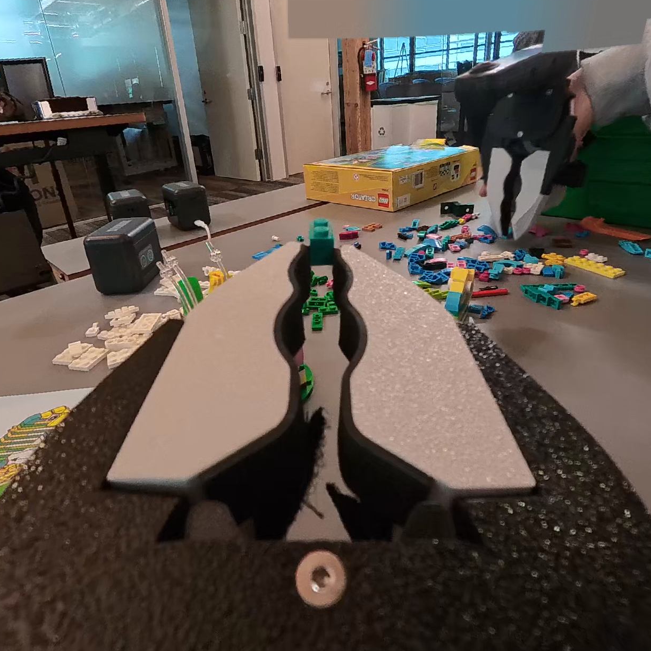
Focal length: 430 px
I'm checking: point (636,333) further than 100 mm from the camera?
yes
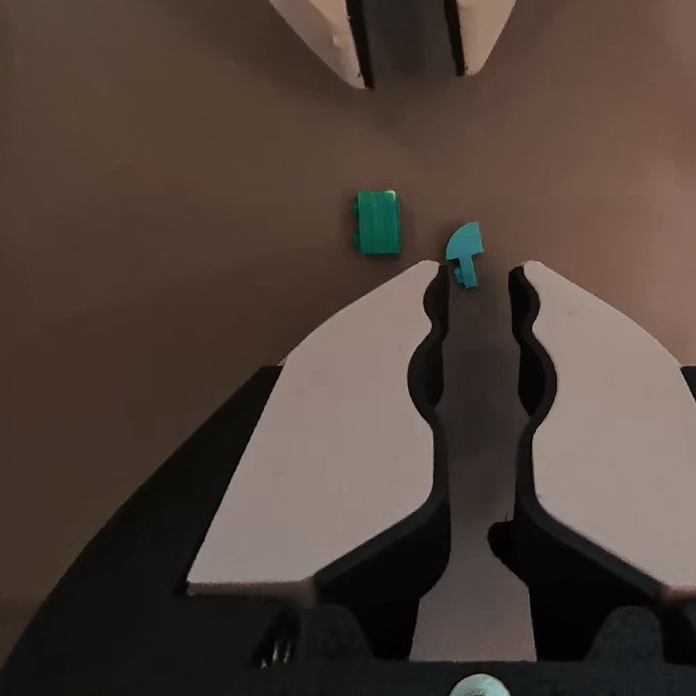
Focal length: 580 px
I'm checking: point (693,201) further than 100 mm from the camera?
yes
